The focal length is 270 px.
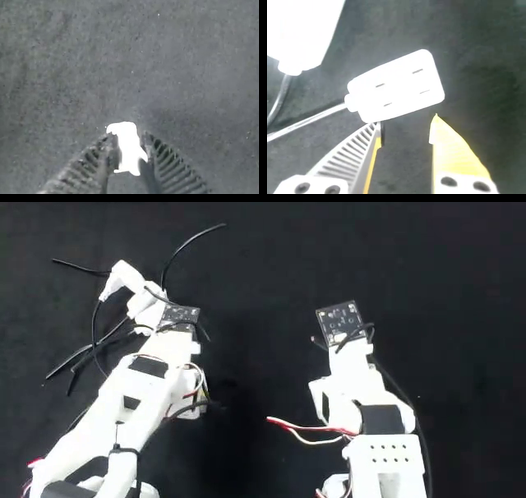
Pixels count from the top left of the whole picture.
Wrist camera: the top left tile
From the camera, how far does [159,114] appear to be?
0.173 metres

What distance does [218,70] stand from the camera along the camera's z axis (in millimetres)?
176

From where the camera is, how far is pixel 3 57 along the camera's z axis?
0.172 m

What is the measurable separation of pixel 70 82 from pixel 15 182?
69 millimetres

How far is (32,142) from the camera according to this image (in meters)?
0.169

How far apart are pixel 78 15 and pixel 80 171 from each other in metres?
0.111

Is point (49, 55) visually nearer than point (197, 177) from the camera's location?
No

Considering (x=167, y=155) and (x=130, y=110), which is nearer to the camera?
(x=167, y=155)

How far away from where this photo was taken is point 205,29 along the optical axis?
178 millimetres

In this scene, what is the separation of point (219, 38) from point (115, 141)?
4.15 inches

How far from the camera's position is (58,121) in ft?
0.559

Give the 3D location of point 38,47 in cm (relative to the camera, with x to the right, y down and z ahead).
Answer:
(-5.6, -3.1, 17.3)

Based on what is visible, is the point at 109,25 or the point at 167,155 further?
the point at 109,25

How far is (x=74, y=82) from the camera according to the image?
0.565 ft

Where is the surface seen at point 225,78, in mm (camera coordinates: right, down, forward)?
(64, -12, 176)

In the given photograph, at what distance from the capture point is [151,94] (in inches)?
6.83

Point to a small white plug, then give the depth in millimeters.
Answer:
[126,149], 125 millimeters

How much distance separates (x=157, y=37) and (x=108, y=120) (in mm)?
63
